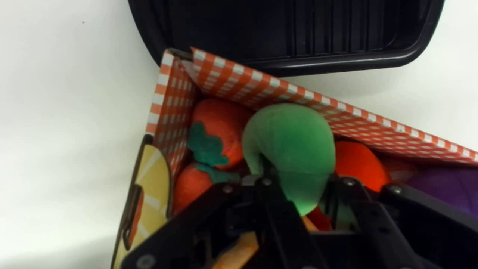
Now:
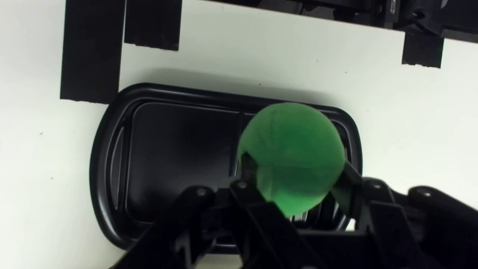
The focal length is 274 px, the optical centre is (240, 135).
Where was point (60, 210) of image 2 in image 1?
[102, 60]
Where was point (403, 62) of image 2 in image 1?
out of view
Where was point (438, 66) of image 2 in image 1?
out of view
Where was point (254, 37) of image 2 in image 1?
out of view
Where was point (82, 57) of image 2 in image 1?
out of view
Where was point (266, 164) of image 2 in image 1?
moved
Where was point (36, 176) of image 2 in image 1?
[64, 21]
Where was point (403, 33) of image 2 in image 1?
out of view
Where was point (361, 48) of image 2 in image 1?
out of view
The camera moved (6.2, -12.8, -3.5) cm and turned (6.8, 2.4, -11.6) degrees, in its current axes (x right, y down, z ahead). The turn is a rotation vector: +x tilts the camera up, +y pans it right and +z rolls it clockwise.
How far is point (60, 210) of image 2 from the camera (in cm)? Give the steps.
Same point in image 1: (102, 60)
Lens distortion: small
Without the rotation = (102, 60) rotated by (-6.8, -2.4, 11.6) degrees = (107, 66)
Disparity in y = 66 - 210 = -144 px
Pixels from centre = 66 - 135 = -69 px
Depth = (focal length · move down - pixels from centre · move ahead) / disparity = (274 · (-12.8) - (-69) · (-3.5)) / (-144) = (-3507.2 - 241.5) / (-144) = -3748.7 / (-144) = 26.0 cm
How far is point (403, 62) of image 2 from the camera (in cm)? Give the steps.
Same point in image 1: out of view, so can't triangulate
Estimated depth ≈ 30.3 cm
